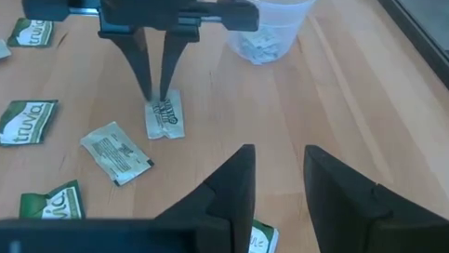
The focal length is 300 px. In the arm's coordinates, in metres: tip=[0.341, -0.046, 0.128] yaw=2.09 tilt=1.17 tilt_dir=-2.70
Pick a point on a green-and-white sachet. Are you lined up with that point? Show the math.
Green-and-white sachet: at (27, 116)
Going straight down, the gripper lands: below the image
Gap right in the image: about -0.186 m
Gap up in the image: about 0.121 m
Image right, in the arm's axes = (cos(yaw), sin(yaw)) = (cos(2.09), sin(2.09)) = (-0.496, 0.868)
Image up, in the arm's axes = (-sin(yaw), cos(yaw)) = (-0.868, -0.496)
Move = gap right * image right + gap up * image up = -0.186 * (-0.496, 0.868) + 0.121 * (-0.868, -0.496) = (-0.013, -0.221) m
Target = tip + move = (0.341, -0.046) + (-0.013, -0.221) = (0.328, -0.267) m
Length of the move = sqrt((-0.013)^2 + (-0.221)^2) = 0.221 m
Lined up (within 0.02 m)? 0.221 >= 0.02, so no
